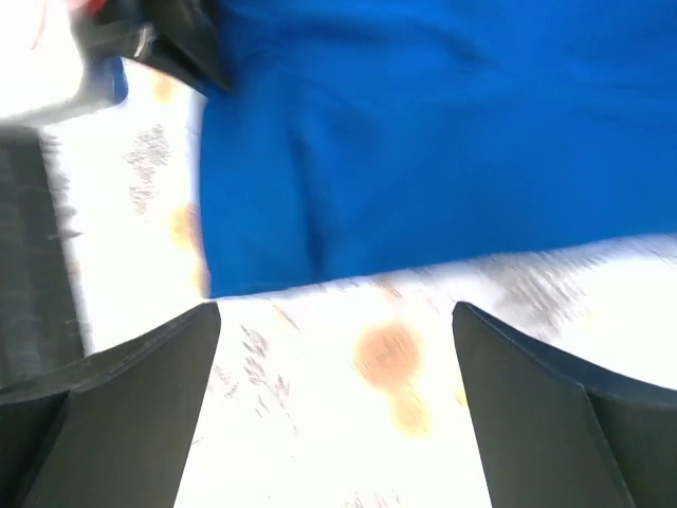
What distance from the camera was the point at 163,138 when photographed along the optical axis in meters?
0.306

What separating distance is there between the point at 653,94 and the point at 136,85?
33.6 centimetres

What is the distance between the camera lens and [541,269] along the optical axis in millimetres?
237

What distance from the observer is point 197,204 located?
0.298 m

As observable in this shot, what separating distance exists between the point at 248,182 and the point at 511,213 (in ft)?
0.551

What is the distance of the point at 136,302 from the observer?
31.5cm

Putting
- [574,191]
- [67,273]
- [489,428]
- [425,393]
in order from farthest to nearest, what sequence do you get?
[67,273] → [425,393] → [574,191] → [489,428]

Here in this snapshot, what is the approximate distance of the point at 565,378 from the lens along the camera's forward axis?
0.265 feet

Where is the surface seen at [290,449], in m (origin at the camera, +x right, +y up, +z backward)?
(-0.033, -0.130, -0.282)

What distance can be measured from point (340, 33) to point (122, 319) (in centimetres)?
25.9

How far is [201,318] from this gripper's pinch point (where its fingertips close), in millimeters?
46

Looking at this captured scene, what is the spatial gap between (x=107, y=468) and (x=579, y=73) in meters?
0.274

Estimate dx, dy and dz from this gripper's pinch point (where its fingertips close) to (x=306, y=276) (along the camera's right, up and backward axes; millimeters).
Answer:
(-20, 7, -122)

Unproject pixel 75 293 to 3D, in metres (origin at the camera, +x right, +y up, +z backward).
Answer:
(-0.212, -0.028, -0.331)

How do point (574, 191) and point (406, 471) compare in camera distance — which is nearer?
point (574, 191)

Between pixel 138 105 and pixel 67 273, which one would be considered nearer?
pixel 138 105

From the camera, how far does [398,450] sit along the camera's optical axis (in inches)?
10.32

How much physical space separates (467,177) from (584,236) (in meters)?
0.073

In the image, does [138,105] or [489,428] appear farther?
[138,105]

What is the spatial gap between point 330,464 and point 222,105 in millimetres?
253

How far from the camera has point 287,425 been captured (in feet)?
0.927

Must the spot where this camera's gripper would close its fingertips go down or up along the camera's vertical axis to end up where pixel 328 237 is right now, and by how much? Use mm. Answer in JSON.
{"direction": "up", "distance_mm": 33}

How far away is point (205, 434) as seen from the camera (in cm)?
30.0

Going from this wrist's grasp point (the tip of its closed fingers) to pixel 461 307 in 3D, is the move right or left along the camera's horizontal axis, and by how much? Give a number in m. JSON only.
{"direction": "right", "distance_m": 0.043}

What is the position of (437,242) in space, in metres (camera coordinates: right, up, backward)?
(0.059, 0.009, -0.250)

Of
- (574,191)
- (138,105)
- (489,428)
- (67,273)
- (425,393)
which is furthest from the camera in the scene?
(67,273)

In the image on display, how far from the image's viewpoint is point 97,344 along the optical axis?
1.068ft
